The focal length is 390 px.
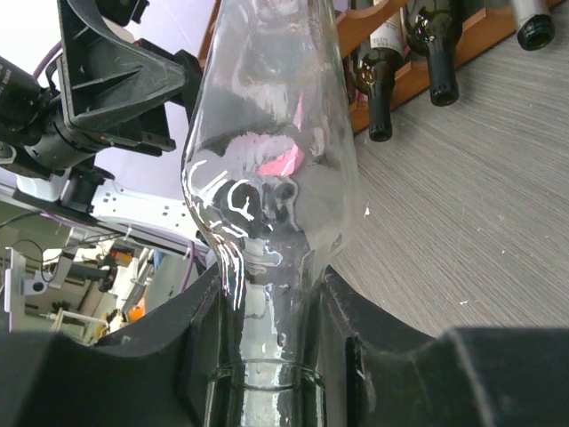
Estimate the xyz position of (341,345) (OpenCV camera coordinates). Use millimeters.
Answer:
(12, 27, 80)

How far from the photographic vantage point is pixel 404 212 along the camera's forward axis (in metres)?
0.459

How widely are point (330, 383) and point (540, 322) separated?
27.6cm

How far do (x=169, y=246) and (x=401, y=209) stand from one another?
0.536 m

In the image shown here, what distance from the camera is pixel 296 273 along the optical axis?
0.108 meters

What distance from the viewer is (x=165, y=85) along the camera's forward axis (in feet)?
0.742

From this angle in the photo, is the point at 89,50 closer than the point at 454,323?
Yes

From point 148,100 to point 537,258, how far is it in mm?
319

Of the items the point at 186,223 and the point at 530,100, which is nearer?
the point at 530,100

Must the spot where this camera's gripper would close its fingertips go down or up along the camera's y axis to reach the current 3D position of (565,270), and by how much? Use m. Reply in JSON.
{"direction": "down", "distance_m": 0.024}

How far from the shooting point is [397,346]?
6.7 cm

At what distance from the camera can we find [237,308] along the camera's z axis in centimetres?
10.6

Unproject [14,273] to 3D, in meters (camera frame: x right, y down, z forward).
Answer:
(-0.626, 0.139, 0.873)

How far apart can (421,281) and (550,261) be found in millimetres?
122

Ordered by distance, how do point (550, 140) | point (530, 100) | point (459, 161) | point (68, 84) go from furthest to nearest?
point (459, 161), point (530, 100), point (550, 140), point (68, 84)

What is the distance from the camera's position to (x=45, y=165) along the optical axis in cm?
34.8

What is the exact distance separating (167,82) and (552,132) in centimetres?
32.9

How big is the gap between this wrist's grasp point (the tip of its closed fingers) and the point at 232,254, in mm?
44

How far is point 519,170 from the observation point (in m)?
0.357

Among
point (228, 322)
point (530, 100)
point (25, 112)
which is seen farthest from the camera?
point (530, 100)

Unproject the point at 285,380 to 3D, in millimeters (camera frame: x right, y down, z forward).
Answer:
(0, 44, 101)

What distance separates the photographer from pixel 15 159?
1.147ft

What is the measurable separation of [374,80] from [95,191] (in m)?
0.447

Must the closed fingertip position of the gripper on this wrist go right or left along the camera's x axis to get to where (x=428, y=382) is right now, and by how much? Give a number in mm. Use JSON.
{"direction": "right", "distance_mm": 21}

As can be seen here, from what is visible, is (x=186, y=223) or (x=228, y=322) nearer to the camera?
(x=228, y=322)

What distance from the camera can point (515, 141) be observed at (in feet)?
1.217

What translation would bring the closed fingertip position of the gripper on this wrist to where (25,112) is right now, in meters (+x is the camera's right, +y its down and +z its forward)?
(-0.204, -0.101, 0.156)
